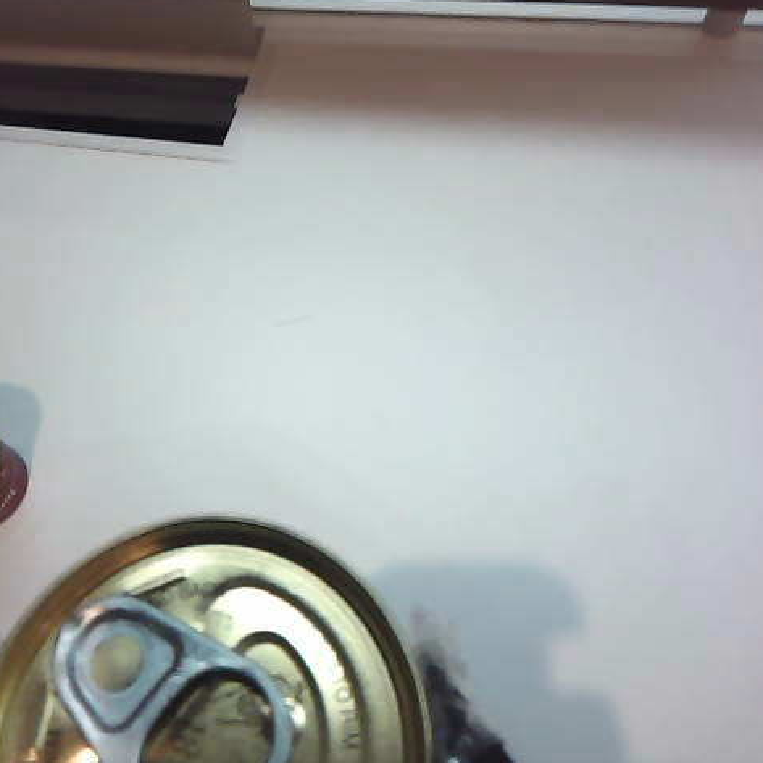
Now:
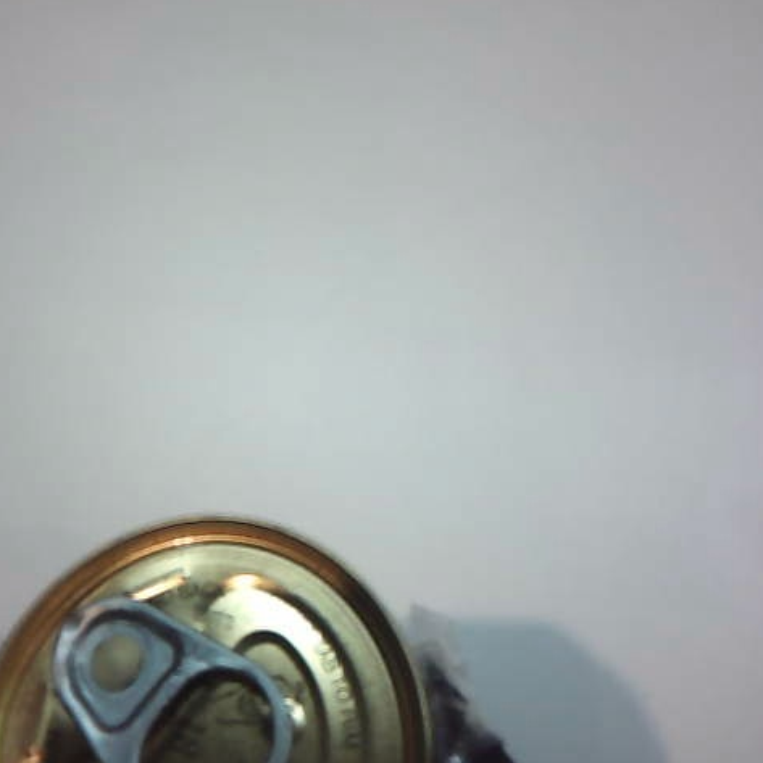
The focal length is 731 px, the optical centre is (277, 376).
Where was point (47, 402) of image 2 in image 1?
hidden
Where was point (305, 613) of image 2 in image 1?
moved
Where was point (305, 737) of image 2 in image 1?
moved
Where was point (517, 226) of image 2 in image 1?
[486, 651]
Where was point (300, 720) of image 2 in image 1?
moved
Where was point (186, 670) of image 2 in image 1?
moved
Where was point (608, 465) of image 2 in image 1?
out of view
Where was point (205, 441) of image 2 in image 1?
out of view
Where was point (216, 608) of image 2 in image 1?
moved
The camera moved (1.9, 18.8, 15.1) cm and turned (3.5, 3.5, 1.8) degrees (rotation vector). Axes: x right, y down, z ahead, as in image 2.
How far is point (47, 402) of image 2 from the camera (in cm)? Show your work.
Same point in image 1: hidden, so can't triangulate
Depth by eye: about 18.4 cm
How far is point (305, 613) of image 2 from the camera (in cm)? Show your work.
Same point in image 1: it moved, so can't triangulate
Depth by eye: about 9.3 cm
